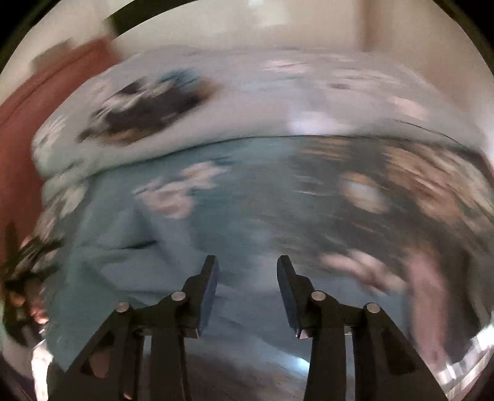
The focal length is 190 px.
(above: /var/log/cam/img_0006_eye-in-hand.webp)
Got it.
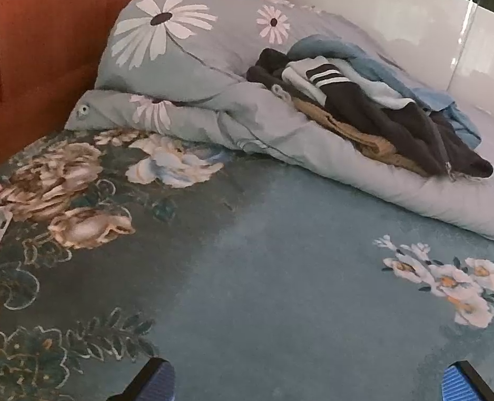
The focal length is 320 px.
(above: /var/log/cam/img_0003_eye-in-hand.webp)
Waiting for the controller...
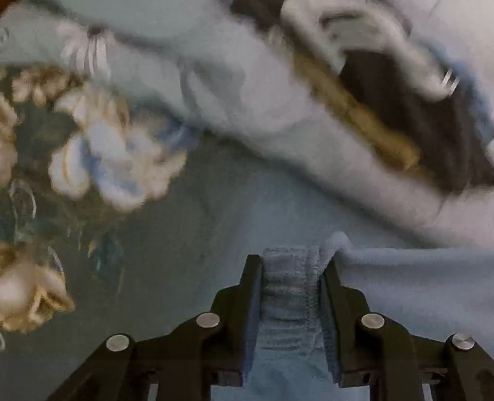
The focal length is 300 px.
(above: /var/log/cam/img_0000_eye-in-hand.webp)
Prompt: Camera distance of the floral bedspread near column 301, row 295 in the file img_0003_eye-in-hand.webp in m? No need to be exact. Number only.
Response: 0.32

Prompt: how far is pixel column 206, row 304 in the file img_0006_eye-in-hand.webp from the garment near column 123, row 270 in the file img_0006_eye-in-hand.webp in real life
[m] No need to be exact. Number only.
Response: 0.31

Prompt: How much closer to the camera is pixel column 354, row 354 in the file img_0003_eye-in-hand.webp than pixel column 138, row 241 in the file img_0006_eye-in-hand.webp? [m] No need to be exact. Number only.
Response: 0.06

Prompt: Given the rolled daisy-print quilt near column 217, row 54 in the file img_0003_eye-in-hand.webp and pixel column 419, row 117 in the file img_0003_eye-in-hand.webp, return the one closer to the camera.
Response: pixel column 419, row 117 in the file img_0003_eye-in-hand.webp

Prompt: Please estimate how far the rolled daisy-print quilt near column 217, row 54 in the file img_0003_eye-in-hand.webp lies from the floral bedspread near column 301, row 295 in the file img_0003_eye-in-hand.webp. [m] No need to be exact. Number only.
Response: 0.48

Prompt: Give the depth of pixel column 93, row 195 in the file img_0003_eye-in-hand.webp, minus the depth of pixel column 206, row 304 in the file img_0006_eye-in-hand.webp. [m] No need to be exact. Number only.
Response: 0.36

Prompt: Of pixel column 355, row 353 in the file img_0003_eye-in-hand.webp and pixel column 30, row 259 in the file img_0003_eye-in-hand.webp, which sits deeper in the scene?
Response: pixel column 30, row 259 in the file img_0003_eye-in-hand.webp

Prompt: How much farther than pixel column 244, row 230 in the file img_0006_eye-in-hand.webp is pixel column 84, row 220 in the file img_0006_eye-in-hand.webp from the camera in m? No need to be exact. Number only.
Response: 0.10

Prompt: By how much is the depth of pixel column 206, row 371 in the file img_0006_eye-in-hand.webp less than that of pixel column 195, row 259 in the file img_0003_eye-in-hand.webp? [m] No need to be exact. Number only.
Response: 0.17

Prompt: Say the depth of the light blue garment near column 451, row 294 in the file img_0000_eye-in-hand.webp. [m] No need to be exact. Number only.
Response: 0.18

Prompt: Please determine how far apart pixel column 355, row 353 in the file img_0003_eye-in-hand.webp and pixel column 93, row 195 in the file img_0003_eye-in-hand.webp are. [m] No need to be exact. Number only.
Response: 0.41

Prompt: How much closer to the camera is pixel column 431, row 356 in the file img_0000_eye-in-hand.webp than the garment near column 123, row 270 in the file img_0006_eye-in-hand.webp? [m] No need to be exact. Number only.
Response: 0.23

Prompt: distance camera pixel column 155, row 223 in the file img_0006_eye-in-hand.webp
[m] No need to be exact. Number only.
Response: 0.34

